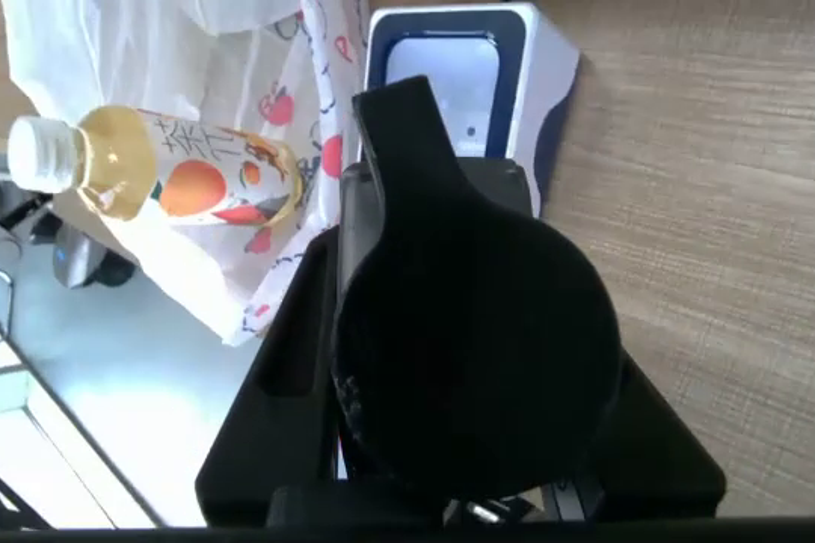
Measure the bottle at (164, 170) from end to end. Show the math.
True size ≈ 17.8 cm
Edge pixels: (9, 141), (298, 196)
Size in pixels = √((298 − 9)² + (196 − 141)²) = 294 px
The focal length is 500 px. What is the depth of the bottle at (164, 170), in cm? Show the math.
Distance = focal length × true size ÷ size in pixels = 500 × 17.8 ÷ 294 = 30.3 cm
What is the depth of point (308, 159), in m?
0.373
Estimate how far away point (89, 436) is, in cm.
203.0
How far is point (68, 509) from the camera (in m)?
1.916
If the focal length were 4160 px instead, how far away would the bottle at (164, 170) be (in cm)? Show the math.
Distance = focal length × true size ÷ size in pixels = 4160 × 17.8 ÷ 294 = 251.9 cm
